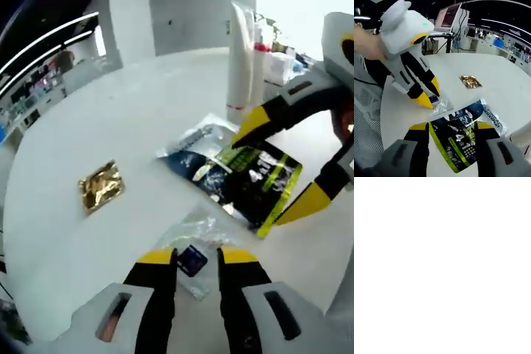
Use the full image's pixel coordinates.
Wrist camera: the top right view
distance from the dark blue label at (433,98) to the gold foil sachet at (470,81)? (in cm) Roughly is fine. about 14 centimetres
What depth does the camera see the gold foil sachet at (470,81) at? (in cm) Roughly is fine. about 25 centimetres
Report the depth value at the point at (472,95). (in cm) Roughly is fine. about 21 centimetres
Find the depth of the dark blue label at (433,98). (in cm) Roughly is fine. about 19 centimetres
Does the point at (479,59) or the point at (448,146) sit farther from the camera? the point at (479,59)
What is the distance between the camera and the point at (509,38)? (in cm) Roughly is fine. about 262 centimetres
